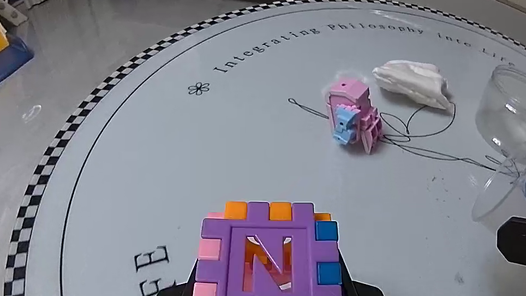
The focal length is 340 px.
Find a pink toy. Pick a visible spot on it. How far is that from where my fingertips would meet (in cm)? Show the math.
Where the fingertips would meet: at (270, 272), depth ≈ 13.1 cm
Pink toy: at (355, 118), depth ≈ 24.0 cm
Forward = object depth - fingertip depth = 24.0 - 13.1 = 10.9 cm
Right of the fingertips ≈ 6.2 cm
Down from the fingertips ≈ -8.4 cm
Total distance = √(forward² + right² + down²) = √(10.9² + 6.2² + (-8.4)²) = 15.1 cm
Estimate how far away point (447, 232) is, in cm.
21.5
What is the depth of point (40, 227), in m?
0.22
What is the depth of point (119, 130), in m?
0.29
